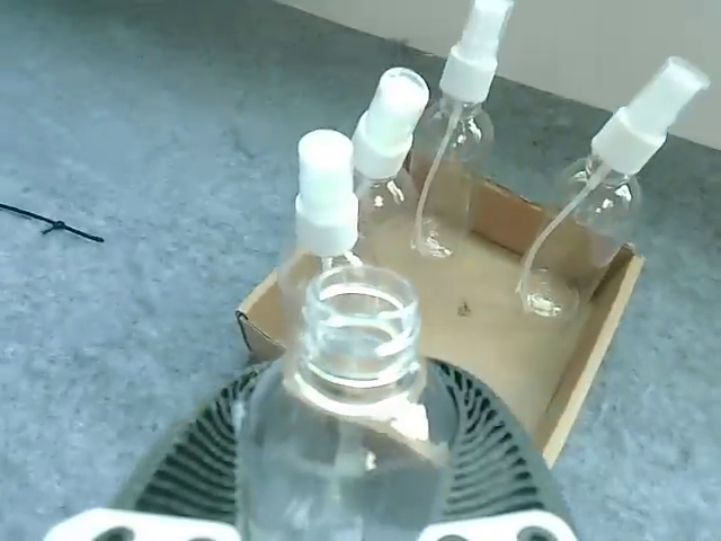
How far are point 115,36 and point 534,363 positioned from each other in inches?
17.51

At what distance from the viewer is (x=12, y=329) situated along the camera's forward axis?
276 millimetres

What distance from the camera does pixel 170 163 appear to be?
35.7cm

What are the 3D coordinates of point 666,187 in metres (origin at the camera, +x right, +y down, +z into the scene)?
(0.206, -0.059, 0.358)

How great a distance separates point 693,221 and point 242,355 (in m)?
0.302

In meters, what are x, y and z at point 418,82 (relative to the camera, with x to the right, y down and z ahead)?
(0.015, -0.065, 0.174)

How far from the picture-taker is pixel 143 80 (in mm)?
414

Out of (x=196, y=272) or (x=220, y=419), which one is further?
(x=196, y=272)

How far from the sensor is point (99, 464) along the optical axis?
235 mm

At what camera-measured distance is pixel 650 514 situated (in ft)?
0.752

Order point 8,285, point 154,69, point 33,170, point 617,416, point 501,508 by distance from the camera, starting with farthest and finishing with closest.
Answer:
point 154,69 > point 33,170 > point 8,285 > point 617,416 > point 501,508

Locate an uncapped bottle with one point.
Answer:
(357, 320)

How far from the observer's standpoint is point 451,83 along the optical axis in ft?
0.745

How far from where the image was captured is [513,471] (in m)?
0.084

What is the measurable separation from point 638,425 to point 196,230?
0.273 meters

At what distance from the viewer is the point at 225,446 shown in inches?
3.62

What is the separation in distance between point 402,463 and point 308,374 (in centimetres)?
2.4

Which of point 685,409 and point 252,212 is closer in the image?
point 685,409
